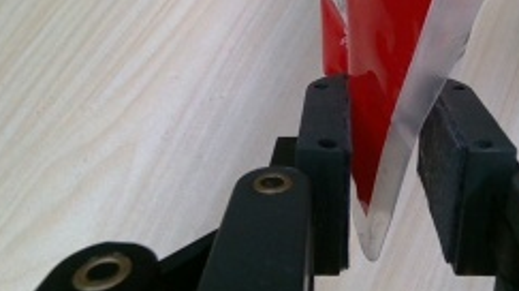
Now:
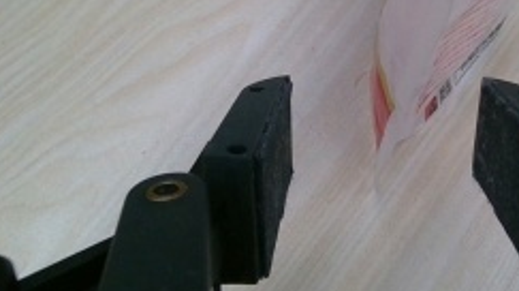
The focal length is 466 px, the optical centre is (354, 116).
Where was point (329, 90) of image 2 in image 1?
[219, 193]
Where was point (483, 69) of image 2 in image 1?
hidden
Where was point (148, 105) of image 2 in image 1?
[42, 245]
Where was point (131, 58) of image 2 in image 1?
[17, 198]
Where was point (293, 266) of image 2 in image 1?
out of view
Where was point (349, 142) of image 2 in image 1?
hidden
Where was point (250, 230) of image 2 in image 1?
on the gripper
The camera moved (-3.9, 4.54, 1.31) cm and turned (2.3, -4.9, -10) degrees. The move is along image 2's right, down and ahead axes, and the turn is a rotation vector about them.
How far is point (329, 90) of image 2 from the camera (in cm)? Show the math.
Match in image 1: (219, 193)
Lens distortion: small
With the camera's turn undone = (219, 193) rotated by (-2.3, 4.9, 10) degrees = (248, 189)
Shift in y = 189 − 90 = 99 px
Pixels from centre = 189 − 116 = 73 px
Depth = (focal length × move down − pixels from centre × move ahead) / shift = (466 × 4.54 − 73 × 1.31) / 99 = (2115.64 − 95.63) / 99 = 2020.01 / 99 = 20.4 cm
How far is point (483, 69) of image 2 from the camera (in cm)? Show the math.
Match in image 1: hidden, so can't triangulate
Depth ≈ 21.4 cm
